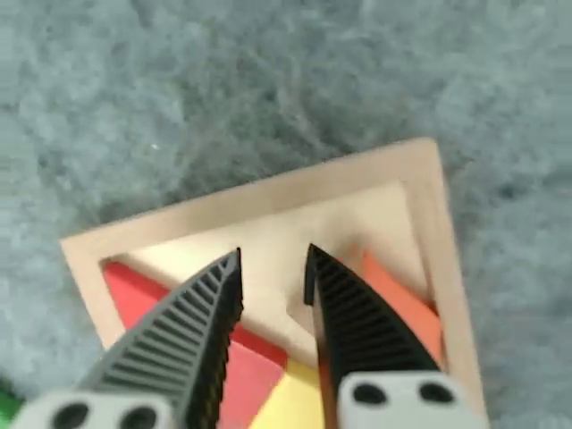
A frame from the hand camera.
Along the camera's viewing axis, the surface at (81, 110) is 132 millimetres out.
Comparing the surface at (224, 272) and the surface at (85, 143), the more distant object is the surface at (85, 143).
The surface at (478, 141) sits 132 millimetres from the camera.
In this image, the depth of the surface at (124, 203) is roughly 139 millimetres.
